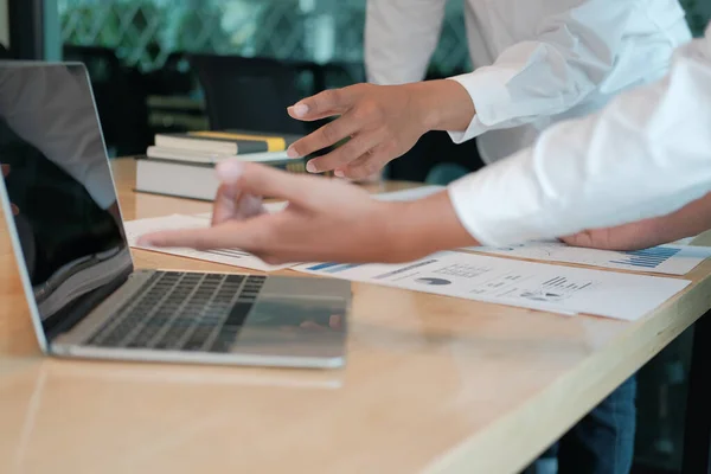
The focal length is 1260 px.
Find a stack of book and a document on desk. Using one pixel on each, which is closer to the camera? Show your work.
Stack of book: pixel (202, 157), depth ≈ 141.5 cm
Document on desk: pixel (518, 284), depth ≈ 96.7 cm
Compare the depths: 96.7 < 141.5
Closer: document on desk
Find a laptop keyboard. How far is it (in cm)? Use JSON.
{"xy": [183, 313], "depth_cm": 80.6}
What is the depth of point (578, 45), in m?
1.380
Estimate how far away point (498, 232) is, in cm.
79.0
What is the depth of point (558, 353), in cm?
79.3
